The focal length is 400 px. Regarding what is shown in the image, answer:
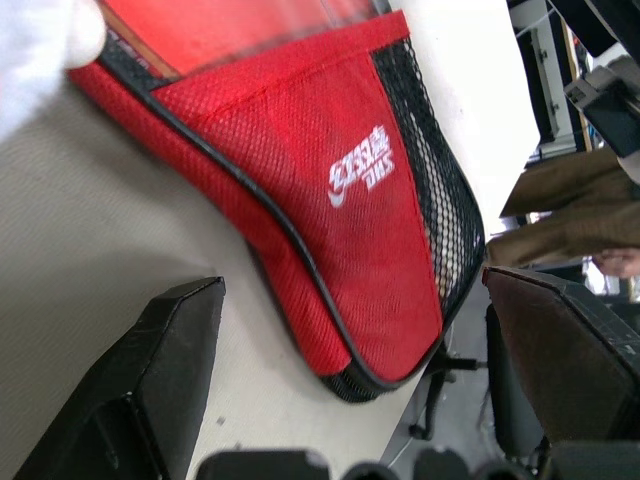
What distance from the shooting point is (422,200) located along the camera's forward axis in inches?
6.93

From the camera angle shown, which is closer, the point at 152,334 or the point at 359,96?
the point at 152,334

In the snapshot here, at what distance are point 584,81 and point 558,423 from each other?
151 millimetres

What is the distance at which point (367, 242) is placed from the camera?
13.2 cm

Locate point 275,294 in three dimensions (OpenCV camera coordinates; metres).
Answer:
(-0.014, 0.017, 0.124)

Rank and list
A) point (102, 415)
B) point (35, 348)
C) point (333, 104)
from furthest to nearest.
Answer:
point (333, 104), point (35, 348), point (102, 415)

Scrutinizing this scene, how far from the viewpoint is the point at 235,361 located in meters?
0.112

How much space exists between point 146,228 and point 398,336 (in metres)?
0.097

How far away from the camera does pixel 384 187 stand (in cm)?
14.5

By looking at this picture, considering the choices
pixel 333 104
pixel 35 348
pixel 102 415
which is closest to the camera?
pixel 102 415

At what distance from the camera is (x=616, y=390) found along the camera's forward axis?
0.060 meters

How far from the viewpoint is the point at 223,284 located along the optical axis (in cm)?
9.9

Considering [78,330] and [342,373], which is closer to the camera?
[78,330]

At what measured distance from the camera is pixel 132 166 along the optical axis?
9.2 centimetres

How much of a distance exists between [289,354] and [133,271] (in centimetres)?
5.7

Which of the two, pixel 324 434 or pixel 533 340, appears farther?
pixel 324 434

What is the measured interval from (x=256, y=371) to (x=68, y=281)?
0.057 metres

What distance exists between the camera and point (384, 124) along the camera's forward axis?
0.495 ft

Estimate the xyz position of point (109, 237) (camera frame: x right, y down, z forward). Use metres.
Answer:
(-0.048, -0.001, 0.089)

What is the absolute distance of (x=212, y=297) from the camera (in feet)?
0.291

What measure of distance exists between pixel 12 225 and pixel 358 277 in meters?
0.090

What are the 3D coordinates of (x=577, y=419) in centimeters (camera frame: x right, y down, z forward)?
(4.5, 3.1, 6.8)

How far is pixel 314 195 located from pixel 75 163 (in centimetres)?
5.7
